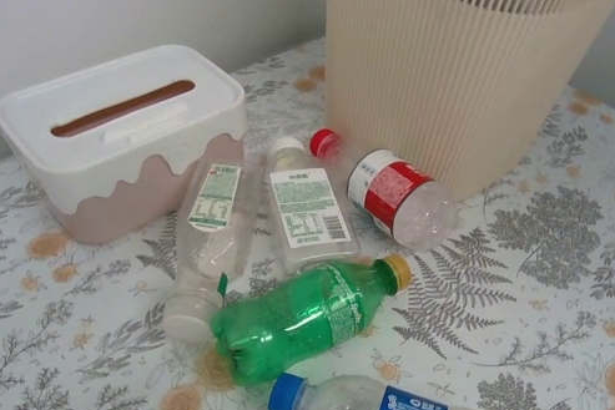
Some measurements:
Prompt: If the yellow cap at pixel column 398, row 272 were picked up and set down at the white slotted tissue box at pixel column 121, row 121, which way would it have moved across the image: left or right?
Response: left

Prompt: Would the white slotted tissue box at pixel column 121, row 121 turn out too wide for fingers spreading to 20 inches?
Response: No.

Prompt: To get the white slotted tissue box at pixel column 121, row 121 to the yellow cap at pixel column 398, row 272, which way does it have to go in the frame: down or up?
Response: down

